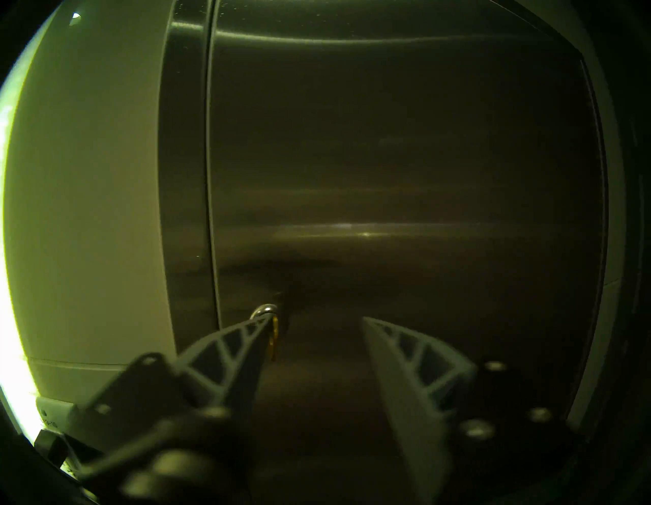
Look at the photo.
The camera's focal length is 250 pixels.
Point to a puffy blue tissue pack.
No puffy blue tissue pack in view
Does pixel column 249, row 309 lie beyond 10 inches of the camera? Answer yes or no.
No
